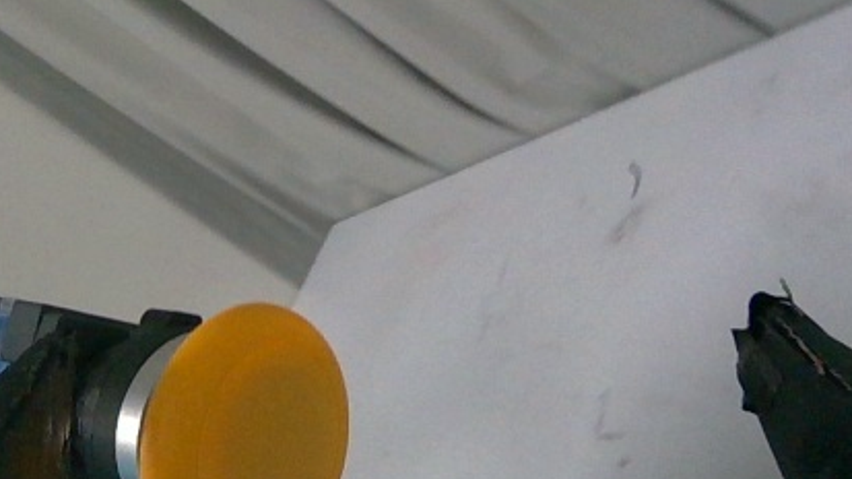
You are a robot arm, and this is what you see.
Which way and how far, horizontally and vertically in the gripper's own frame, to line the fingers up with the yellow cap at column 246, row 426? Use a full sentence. The sideways and vertical offset from the gripper's axis to the yellow cap at column 246, row 426 is 17 mm to the left and 24 mm down.
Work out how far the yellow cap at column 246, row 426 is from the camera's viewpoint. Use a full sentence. The depth at the yellow cap at column 246, row 426 is 119 mm.
